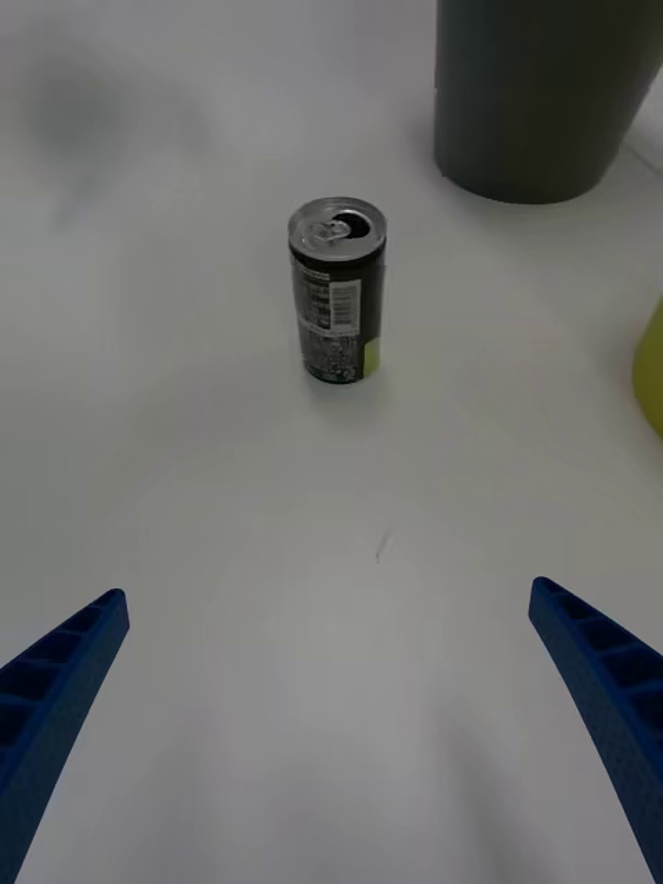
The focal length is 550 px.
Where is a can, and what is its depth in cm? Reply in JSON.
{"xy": [337, 258], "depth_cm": 26.9}
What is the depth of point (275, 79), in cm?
58.1
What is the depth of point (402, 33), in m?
0.629
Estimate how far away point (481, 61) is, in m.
0.379
